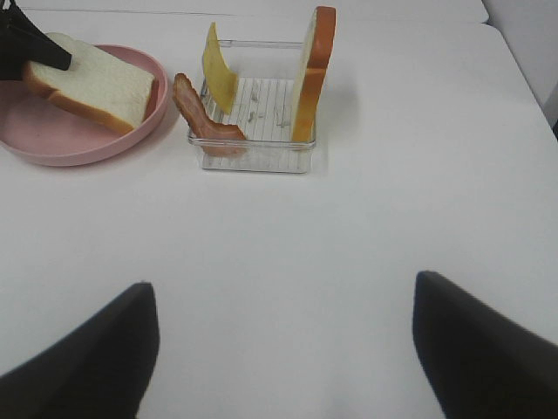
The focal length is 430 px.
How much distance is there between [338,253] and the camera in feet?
1.34

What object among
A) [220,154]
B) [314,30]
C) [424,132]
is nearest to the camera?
[314,30]

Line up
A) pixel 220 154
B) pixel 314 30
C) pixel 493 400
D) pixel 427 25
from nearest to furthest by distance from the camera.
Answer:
1. pixel 493 400
2. pixel 314 30
3. pixel 220 154
4. pixel 427 25

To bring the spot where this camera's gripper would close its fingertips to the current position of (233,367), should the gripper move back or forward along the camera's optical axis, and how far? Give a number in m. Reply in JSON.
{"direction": "forward", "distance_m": 0.222}

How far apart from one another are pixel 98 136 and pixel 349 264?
320 mm

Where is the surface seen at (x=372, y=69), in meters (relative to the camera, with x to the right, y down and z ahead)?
(0.128, -0.169, 0.598)

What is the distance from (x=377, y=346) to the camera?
352 millimetres

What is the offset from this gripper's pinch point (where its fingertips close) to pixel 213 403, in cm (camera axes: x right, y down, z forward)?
(-4.9, 12.4, 20.6)

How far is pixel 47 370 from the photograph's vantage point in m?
0.08

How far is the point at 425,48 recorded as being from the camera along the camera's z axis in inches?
24.75

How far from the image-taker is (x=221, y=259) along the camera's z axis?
0.41 meters

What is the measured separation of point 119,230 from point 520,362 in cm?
40.5

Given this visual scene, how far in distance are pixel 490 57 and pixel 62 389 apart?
670mm

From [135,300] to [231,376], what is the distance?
262 mm

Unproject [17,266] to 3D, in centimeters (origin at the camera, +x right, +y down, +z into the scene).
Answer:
(-23.8, 6.7, 40.2)

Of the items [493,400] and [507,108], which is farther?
[507,108]

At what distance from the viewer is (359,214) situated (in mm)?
438

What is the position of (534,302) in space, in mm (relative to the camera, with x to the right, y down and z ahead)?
(218, 93, 376)

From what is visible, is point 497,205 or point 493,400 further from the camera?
point 497,205

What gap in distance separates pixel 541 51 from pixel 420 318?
0.56m

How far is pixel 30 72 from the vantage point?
454 millimetres

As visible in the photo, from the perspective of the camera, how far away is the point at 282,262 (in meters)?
0.40

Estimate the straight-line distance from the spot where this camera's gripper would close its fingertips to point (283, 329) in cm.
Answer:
25.4

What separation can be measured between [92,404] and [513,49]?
2.261ft

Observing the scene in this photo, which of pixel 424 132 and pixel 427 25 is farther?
pixel 427 25

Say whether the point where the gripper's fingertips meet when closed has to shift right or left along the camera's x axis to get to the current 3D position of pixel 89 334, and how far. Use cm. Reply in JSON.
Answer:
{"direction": "left", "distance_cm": 3.8}

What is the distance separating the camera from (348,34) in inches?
25.78
